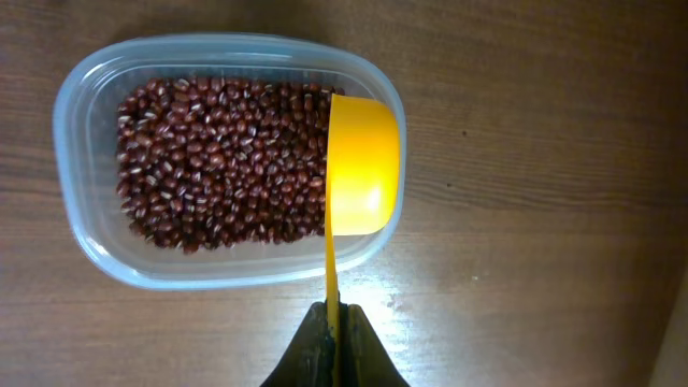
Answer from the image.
Of the point at (241, 28) and the point at (587, 185), nearest the camera position is the point at (241, 28).
The camera is separated from the point at (488, 111) by two hundred eighty-one millimetres.
By my estimate, the point at (301, 176) is two hundred eight millimetres from the camera.
When the point at (491, 213) and the point at (40, 227) are compared by camera distance, the farther is the point at (491, 213).
In this image, the depth of the point at (124, 154) is roughly one hundred seventy-nine millimetres.
